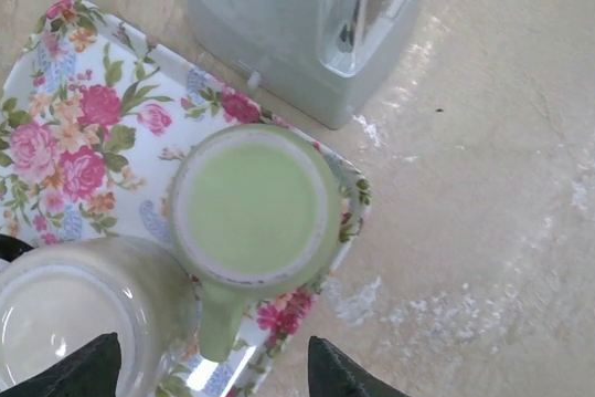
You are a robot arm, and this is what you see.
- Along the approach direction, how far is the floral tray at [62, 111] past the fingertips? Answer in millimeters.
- Approx. 175 mm.
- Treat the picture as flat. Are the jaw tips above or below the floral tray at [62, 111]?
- Below.
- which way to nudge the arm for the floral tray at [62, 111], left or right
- Left.
